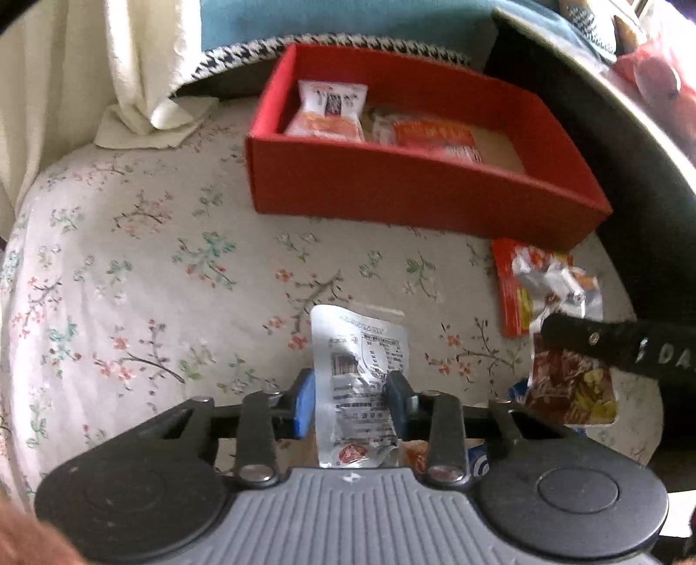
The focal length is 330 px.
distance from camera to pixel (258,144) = 165 millimetres
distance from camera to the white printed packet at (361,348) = 146 millimetres
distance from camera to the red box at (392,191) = 202 millimetres
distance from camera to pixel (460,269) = 229 millimetres
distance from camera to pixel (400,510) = 51 millimetres
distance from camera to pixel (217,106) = 280 millimetres
